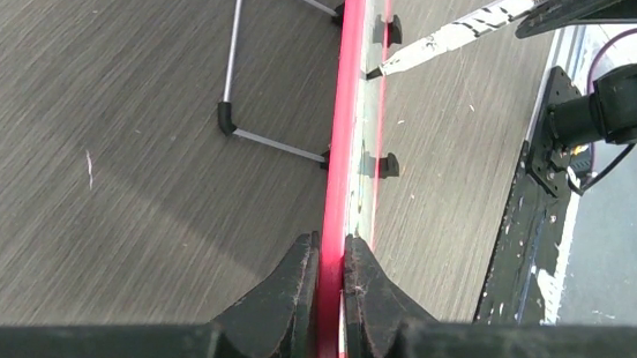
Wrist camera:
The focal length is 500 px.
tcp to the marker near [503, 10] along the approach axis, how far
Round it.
9cm
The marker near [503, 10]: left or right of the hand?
Right
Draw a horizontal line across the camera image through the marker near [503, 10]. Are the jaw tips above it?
No
